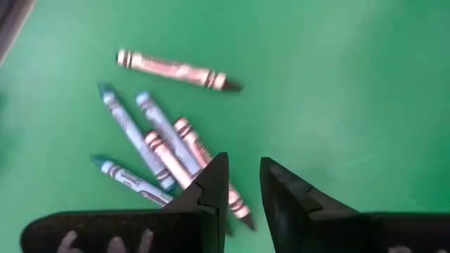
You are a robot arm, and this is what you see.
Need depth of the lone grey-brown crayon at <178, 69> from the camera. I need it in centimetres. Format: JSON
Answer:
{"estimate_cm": 15.9}
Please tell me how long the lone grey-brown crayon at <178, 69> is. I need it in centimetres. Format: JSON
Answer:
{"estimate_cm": 9.2}
